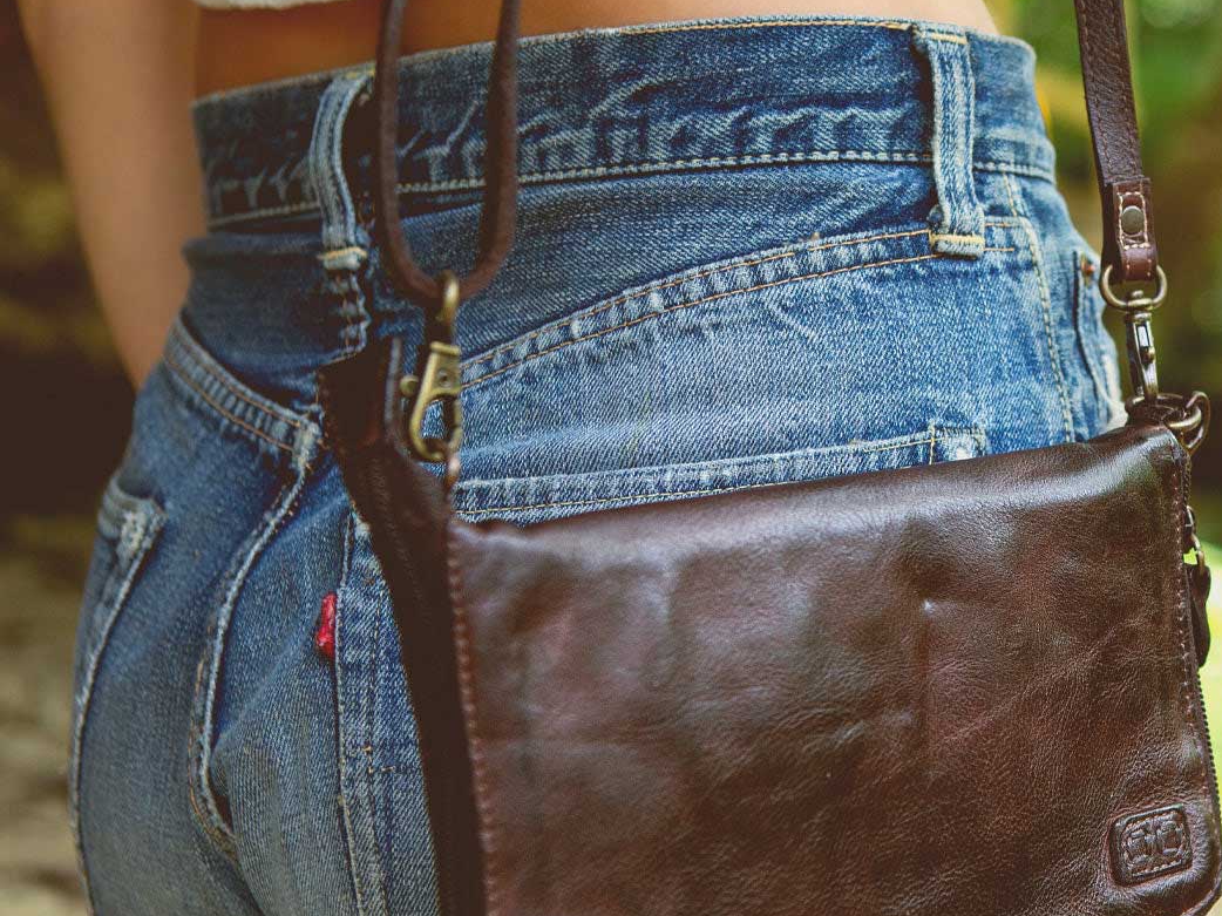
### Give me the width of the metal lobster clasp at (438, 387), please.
about 0.015 m

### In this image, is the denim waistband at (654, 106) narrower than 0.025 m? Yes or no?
no

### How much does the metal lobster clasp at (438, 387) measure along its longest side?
about 0.055 m

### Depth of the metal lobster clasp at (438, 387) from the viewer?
about 0.616 m

